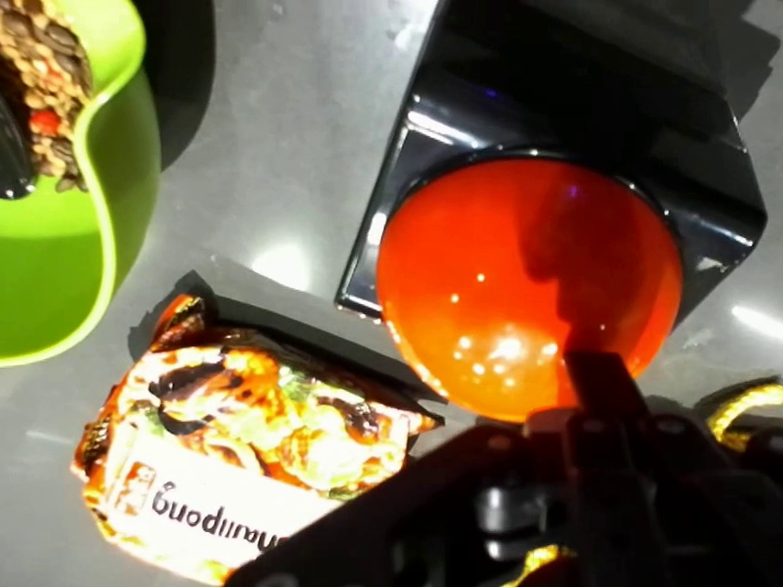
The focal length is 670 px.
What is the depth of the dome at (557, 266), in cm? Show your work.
Real size ~ 8.2 cm
Opposite edges: (396, 344), (659, 217)
Apparent size = sqrt((659 - 396)**2 + (344 - 217)**2) = 292 px
Distance = focal length * real size / apparent size = 670 * 8.2 / 292 = 18.8 cm
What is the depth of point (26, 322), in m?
0.258
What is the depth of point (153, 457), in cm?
32.7
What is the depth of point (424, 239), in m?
0.181
